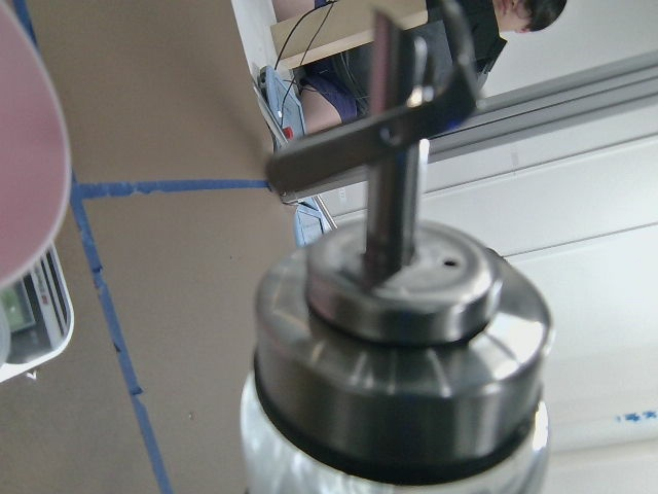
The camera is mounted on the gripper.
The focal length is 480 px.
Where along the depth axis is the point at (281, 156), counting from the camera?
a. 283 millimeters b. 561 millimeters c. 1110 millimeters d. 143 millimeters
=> d. 143 millimeters
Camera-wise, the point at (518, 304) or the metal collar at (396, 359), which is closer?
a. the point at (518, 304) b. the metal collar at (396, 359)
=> b. the metal collar at (396, 359)
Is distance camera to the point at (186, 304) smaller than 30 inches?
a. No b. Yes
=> b. Yes
